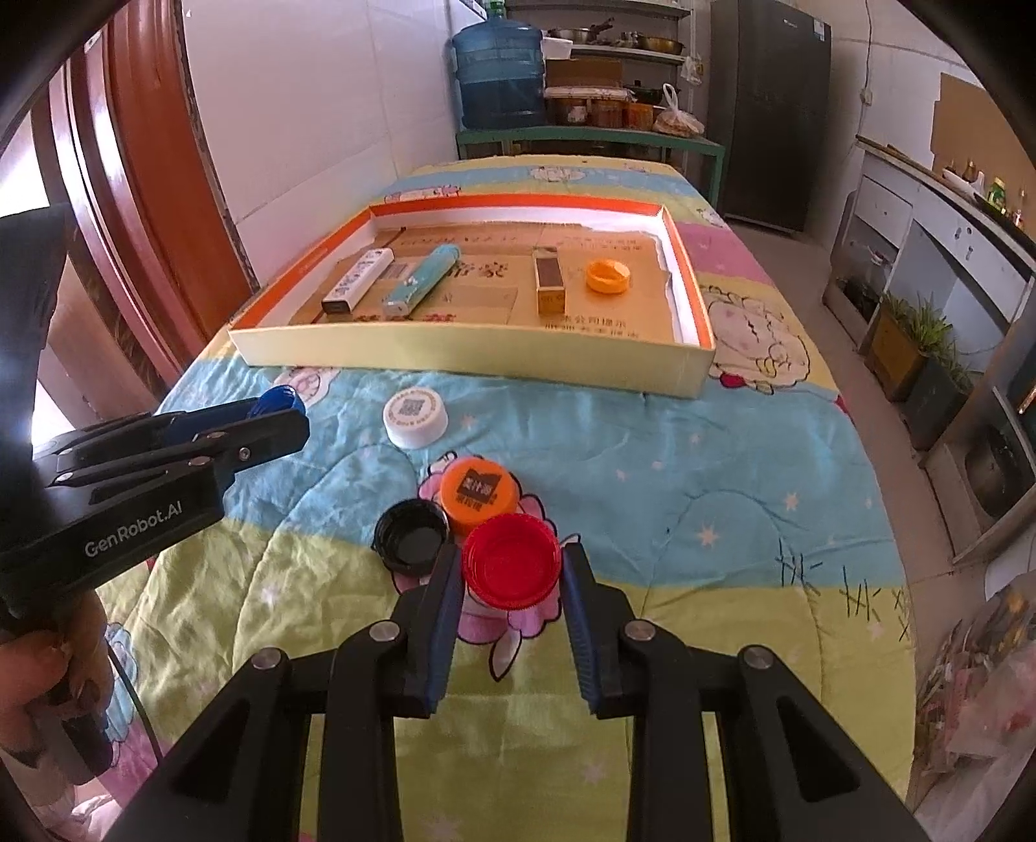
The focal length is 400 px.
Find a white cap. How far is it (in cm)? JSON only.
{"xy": [414, 414], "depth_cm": 17.8}
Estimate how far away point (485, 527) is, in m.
0.123
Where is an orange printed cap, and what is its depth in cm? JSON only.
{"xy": [478, 494], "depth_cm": 15.1}
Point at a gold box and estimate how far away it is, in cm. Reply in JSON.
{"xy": [550, 281], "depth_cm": 22.9}
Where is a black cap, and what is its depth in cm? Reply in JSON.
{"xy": [414, 534], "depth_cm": 14.9}
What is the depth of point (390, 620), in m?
0.082
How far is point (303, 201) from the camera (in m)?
0.370
